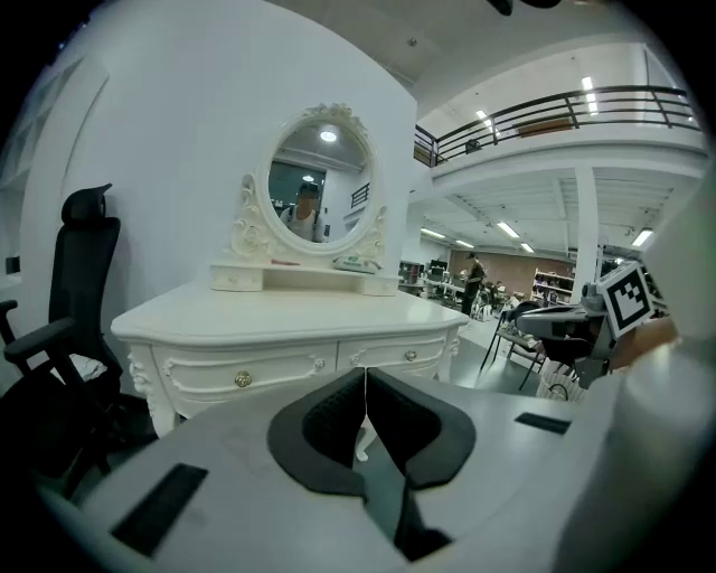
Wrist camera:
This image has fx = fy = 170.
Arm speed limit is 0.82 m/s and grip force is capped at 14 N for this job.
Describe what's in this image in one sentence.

A gripper's view of an ornate white dressing table with a mirror against a white wall, with a black office chair on the left and a busy open workspace with an upper balcony on the right.

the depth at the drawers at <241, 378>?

25.7 cm

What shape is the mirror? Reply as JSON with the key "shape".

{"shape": "oval"}

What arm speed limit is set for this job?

The arm speed limit is 0.82 m/s.

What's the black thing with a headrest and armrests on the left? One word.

Chair

